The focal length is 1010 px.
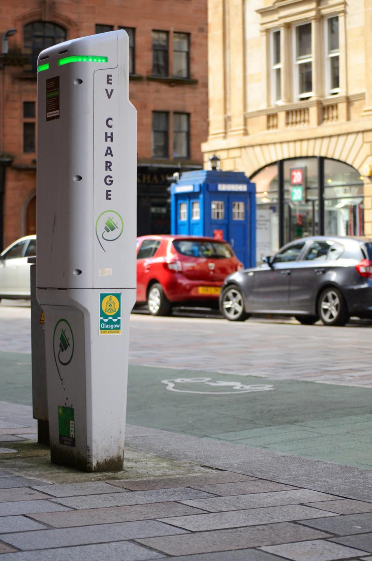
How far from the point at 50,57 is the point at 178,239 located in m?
15.3

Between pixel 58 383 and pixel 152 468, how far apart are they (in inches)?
27.6

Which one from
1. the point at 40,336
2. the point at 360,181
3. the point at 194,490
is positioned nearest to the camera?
the point at 194,490

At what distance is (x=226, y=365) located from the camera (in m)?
11.2

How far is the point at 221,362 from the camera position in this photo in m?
11.5

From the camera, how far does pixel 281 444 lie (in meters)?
6.52

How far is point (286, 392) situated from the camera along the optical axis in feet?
29.3

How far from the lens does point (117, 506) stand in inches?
183

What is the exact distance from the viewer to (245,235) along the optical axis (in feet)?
85.1

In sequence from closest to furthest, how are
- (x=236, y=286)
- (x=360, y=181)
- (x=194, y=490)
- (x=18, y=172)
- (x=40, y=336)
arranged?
1. (x=194, y=490)
2. (x=40, y=336)
3. (x=236, y=286)
4. (x=360, y=181)
5. (x=18, y=172)

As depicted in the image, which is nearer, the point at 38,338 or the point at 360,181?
the point at 38,338

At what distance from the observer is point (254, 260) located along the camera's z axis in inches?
1031

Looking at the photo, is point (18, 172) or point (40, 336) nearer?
point (40, 336)

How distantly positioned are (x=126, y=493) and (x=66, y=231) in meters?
1.42

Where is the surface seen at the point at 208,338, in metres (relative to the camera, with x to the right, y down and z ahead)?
(0.34, 0.86, 15.00)

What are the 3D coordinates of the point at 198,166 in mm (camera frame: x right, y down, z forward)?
(529, -4962, 43719)

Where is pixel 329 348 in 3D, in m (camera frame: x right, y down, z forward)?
(1.87, 0.88, 13.11)

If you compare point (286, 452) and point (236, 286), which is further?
point (236, 286)

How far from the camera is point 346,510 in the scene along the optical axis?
465 cm

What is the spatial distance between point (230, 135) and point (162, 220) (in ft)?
42.7

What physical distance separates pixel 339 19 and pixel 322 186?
4518 millimetres

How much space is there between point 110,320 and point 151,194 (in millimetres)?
37817

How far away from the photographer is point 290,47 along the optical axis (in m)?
29.0
